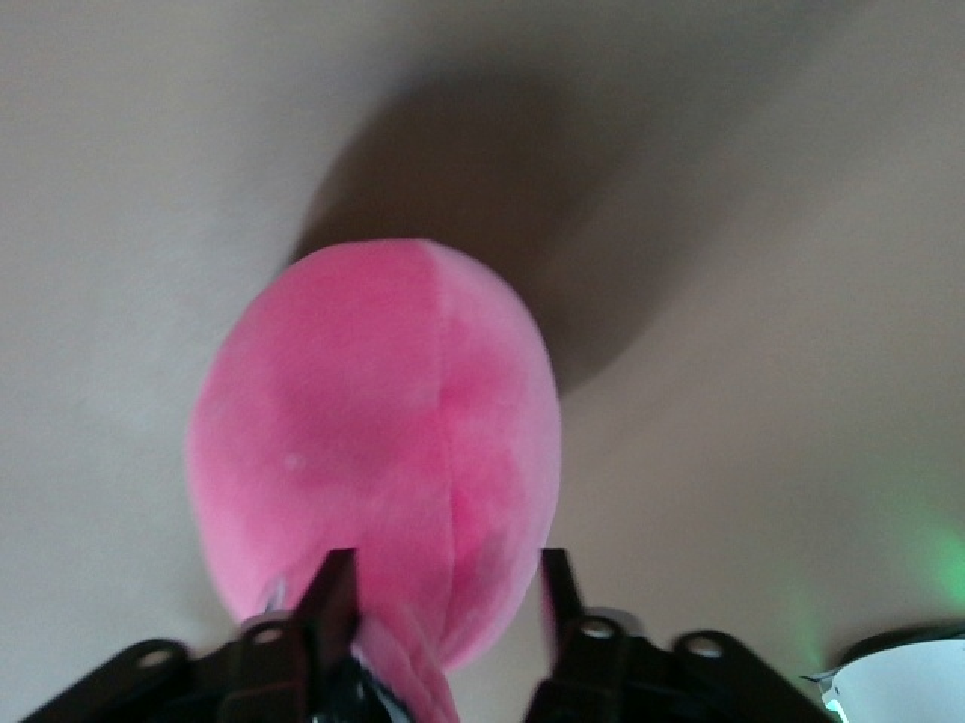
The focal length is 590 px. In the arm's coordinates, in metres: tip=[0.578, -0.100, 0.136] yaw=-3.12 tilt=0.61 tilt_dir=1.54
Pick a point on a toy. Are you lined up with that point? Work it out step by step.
Toy: at (379, 437)
Where the gripper would land, going straight down: (447, 576)
Error right in the image ≈ -0.019 m
Error up in the image ≈ 0.027 m
Image right, in the arm's axes = (cos(yaw), sin(yaw)) = (cos(-3.12), sin(-3.12)) = (-1.000, -0.022)
Image up, in the arm's axes = (-sin(yaw), cos(yaw)) = (0.022, -1.000)
Move = error right × image right + error up × image up = -0.019 × (-1.000, -0.022) + 0.027 × (0.022, -1.000) = (0.020, -0.027) m
New position = tip + move = (0.578, -0.100) + (0.020, -0.027) = (0.598, -0.127) m
Distance to move = √(0.020² + (-0.027)²) = 0.034 m
Lined up (within 0.02 m)? 0.034 ≥ 0.02, so no
